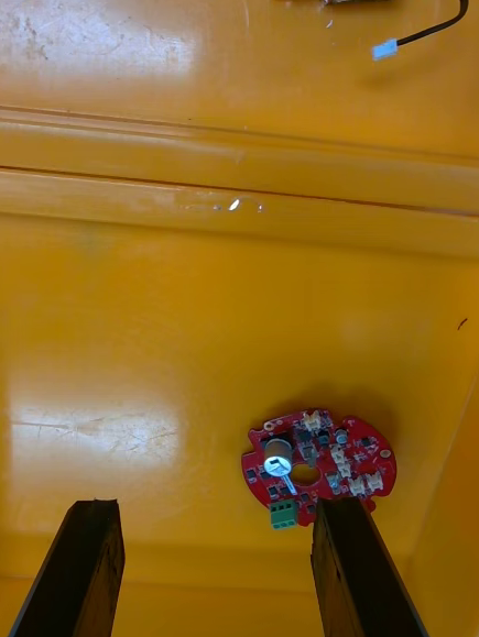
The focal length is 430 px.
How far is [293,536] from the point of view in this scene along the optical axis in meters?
0.301

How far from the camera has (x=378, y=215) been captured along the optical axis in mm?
154

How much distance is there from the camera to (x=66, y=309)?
9.04 inches

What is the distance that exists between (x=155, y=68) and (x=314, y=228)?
0.353 ft

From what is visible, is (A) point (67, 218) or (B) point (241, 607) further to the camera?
(B) point (241, 607)

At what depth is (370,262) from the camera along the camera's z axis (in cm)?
22.8

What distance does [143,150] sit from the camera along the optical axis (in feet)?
0.467

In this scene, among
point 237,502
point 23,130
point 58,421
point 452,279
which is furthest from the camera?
point 237,502

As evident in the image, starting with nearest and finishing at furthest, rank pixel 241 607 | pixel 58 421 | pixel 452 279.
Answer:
pixel 452 279 < pixel 58 421 < pixel 241 607

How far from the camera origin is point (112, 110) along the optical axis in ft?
0.636

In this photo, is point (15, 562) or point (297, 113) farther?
point (15, 562)

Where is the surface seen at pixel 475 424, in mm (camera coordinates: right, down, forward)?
(138, 62, 258)

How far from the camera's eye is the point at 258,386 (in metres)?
0.253

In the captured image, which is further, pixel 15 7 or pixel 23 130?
pixel 15 7

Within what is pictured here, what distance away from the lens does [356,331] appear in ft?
0.797

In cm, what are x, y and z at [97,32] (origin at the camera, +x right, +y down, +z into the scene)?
(-6.2, -12.5, 18.2)

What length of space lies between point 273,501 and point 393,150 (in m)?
0.218

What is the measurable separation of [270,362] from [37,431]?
5.80 inches

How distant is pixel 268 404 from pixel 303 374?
0.091ft

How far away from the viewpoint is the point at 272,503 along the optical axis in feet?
0.922

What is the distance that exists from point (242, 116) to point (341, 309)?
111mm

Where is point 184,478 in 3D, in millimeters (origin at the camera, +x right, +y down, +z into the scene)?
(-35, 102, 277)

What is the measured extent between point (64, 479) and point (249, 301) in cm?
16.7
